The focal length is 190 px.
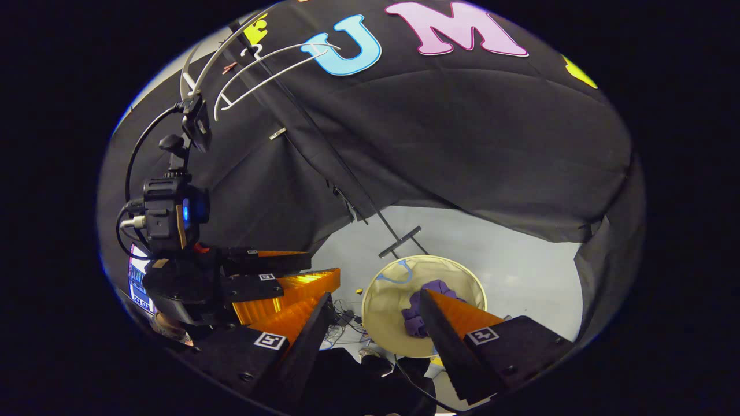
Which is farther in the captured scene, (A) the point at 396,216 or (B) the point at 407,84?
(A) the point at 396,216

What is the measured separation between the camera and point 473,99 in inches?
15.42

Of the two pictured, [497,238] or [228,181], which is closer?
[497,238]

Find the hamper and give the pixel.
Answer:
[387,300]

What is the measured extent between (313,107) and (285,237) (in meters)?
1.157

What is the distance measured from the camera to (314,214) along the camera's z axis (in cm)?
129.0

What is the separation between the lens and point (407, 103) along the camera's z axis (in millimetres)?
520

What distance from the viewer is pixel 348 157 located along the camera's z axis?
0.963m

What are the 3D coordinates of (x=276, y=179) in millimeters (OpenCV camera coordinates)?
(-599, -239, 1031)

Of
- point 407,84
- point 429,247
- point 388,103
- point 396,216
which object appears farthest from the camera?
point 396,216

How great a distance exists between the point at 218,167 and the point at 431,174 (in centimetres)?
118.6

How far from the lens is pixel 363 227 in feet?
3.834

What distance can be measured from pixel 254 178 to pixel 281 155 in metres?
0.242

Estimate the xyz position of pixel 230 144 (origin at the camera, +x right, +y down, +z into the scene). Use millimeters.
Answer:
(-806, -448, 757)

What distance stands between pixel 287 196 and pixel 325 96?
2.540 feet

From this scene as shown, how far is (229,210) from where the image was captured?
0.966 meters

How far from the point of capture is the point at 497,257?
0.635 m

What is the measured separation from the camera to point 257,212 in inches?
43.48
